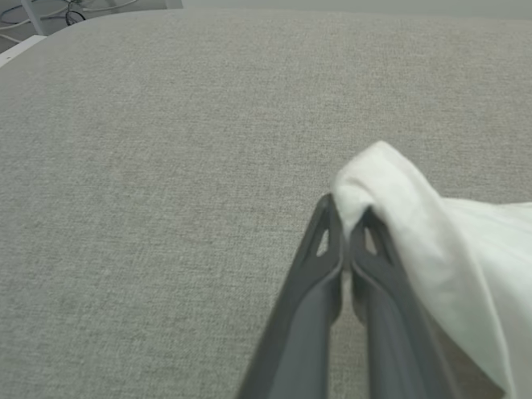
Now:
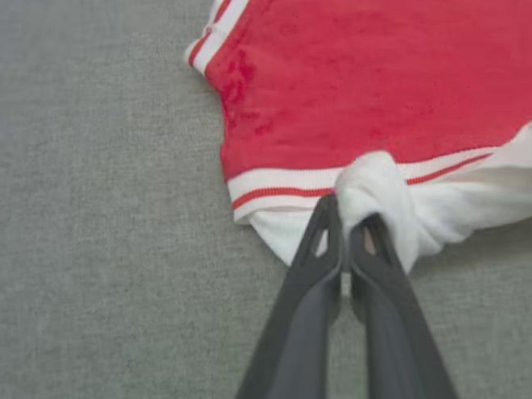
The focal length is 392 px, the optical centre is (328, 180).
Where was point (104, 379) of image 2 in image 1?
out of view
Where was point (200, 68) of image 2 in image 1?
hidden
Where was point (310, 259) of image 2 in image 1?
on the gripper
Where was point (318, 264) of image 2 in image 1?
on the gripper
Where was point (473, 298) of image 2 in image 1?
out of view
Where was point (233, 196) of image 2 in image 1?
out of view
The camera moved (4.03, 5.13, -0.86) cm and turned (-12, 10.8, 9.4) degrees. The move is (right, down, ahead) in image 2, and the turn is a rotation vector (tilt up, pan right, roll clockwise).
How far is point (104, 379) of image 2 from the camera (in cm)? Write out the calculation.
Match in image 1: out of view, so can't triangulate
Estimated depth ~ 13.1 cm
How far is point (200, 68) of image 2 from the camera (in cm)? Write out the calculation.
Match in image 1: hidden, so can't triangulate
Estimated depth ~ 18.5 cm
